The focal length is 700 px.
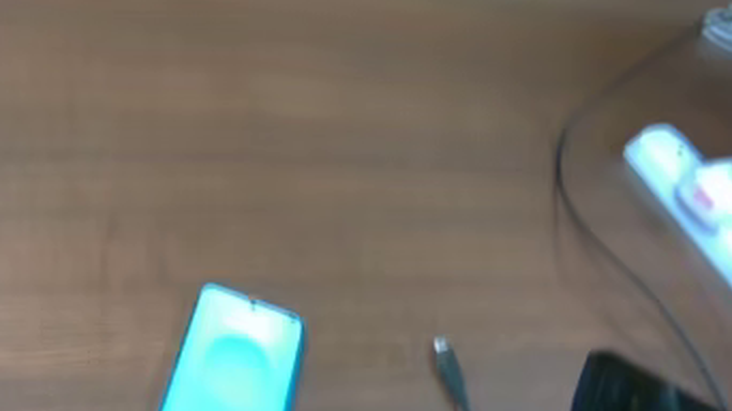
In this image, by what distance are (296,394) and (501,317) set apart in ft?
0.550

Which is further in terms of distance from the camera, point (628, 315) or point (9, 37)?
point (628, 315)

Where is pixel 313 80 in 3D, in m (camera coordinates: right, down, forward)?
(-0.045, -0.106, 0.581)

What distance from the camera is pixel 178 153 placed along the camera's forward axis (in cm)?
48.1

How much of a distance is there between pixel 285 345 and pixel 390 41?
338mm

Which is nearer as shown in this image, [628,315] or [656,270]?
[628,315]

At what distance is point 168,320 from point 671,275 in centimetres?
41.0

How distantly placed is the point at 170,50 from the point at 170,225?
16.8 cm

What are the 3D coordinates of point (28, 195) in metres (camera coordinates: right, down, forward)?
(-0.213, -0.005, 0.414)

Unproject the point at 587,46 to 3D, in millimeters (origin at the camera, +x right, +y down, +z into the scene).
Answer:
(233, -173, 778)

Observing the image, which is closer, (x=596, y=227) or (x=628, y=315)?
(x=628, y=315)

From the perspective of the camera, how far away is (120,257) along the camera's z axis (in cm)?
41.8

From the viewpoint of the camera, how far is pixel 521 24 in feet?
2.484

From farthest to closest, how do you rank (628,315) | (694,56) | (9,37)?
(694,56)
(628,315)
(9,37)

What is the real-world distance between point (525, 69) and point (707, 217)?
0.206 m

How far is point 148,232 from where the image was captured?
1.428ft

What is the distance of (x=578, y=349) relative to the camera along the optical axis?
0.523 meters

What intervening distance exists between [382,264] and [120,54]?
255 millimetres

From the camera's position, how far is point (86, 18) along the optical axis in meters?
0.521

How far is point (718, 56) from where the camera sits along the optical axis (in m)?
0.873

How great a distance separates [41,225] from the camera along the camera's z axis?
40.6 centimetres

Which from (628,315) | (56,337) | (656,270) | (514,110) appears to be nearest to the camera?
(56,337)

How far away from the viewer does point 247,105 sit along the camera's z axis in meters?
0.534
